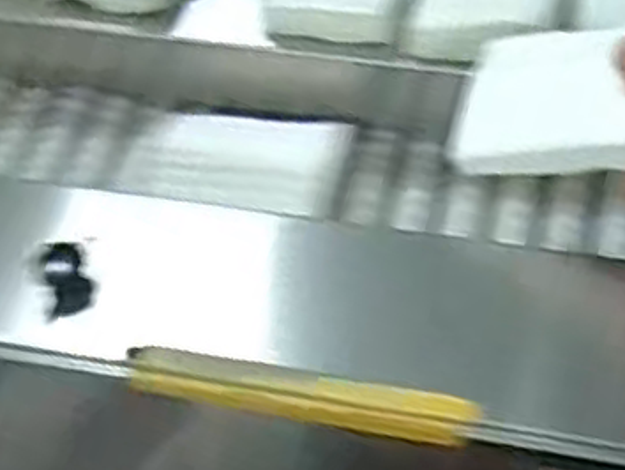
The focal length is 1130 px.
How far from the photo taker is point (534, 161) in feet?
1.58

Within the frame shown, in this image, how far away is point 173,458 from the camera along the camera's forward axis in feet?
2.35

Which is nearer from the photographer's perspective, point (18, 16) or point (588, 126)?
point (588, 126)

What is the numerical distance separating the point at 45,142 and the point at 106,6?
0.291 ft

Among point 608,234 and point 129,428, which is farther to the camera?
point 129,428

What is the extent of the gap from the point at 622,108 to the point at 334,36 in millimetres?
178

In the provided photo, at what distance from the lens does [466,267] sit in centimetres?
58.5

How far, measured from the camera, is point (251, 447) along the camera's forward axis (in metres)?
0.72

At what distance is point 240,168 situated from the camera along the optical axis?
2.043 ft

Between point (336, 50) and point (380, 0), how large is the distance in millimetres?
35

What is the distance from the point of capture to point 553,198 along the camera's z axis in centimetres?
59.8

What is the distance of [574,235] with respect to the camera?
589 millimetres

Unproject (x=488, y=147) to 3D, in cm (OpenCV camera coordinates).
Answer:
(7.7, -3.8, 49.3)

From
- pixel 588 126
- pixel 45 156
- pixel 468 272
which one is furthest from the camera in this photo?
pixel 45 156

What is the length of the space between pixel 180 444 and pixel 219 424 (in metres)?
0.03

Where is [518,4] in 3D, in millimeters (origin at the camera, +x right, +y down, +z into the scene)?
(106, -119, 575)

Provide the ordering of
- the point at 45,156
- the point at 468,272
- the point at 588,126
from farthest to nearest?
1. the point at 45,156
2. the point at 468,272
3. the point at 588,126

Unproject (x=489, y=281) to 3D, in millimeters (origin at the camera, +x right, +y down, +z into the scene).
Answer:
(92, 24, 581)

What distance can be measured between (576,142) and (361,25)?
157 millimetres

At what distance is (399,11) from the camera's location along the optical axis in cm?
58.2

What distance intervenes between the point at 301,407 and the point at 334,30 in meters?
0.22

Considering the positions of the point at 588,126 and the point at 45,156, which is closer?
the point at 588,126

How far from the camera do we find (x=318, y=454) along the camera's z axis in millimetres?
724
